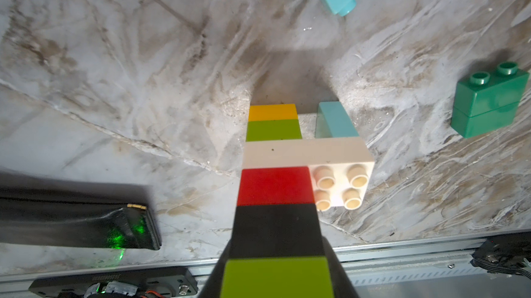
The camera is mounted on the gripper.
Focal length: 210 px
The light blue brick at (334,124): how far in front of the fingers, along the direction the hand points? 52 millimetres.
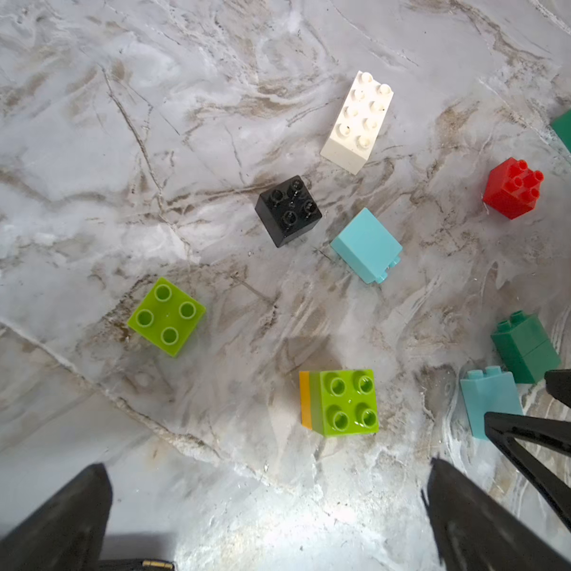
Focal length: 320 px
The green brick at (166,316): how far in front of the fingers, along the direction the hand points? 92 millimetres.
